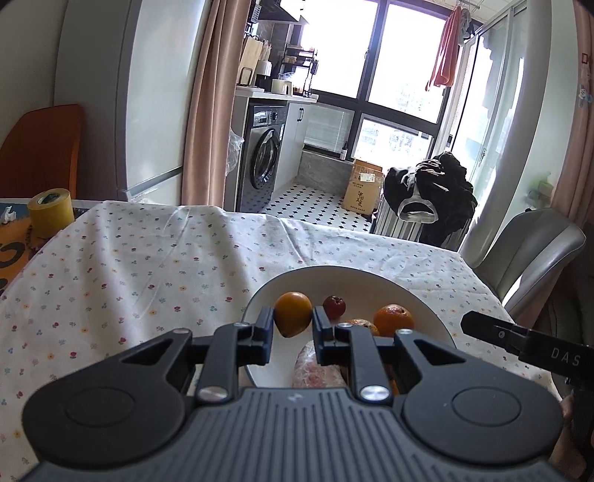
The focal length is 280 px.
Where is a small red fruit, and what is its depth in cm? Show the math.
Location: (335, 307)
Edges: (325, 299), (341, 315)
Apparent span = sqrt((341 - 325)**2 + (315 - 299)**2) = 23 px
Physical span ~ 2.4 cm
Depth = focal length * physical span / apparent span = 280 * 2.4 / 23 = 29.2 cm
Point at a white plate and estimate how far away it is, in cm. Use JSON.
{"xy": [366, 291], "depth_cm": 30.2}
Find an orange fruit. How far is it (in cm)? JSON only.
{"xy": [390, 318], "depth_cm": 25.5}
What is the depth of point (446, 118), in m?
2.066
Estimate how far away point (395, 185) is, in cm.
113.6
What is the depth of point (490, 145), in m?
1.159
